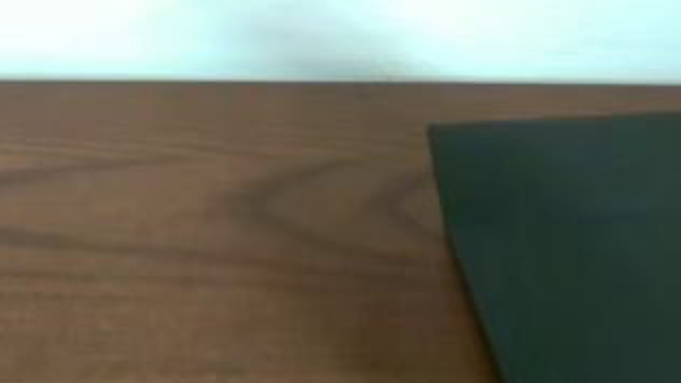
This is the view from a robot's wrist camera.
1. Say whether the spot at pixel [365, 175] is located less than 9 inches from the camera that shot this. Reply YES or NO.
NO
2. Need the closer of the spot at pixel [660, 287] and the spot at pixel [61, 84] to the camera.
The spot at pixel [660, 287]
3. Now determine: the spot at pixel [410, 276] or the spot at pixel [572, 44], which is farther from the camera?
The spot at pixel [572, 44]
4. Report the point-to-point distance between the spot at pixel [410, 276] and the spot at pixel [304, 153]. (Unit: inches)
4 inches
5. I'd like the distance from the camera to the spot at pixel [304, 153]. (Unit: inches)
19 inches
6. Work out how far the spot at pixel [572, 44] is from the spot at pixel [546, 134]. (Unit: inches)
3 inches
7. How far into the scene is the spot at pixel [546, 134], counting from the camera? (Unit: inches)
19 inches
